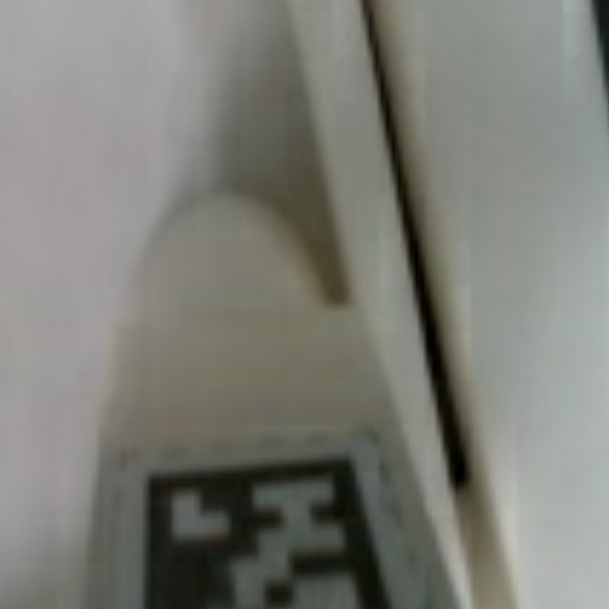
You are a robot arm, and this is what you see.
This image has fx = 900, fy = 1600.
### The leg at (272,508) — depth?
78mm

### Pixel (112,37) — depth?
124mm

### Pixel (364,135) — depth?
107mm

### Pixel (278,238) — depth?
114mm

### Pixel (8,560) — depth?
137mm

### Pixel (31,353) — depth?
132mm

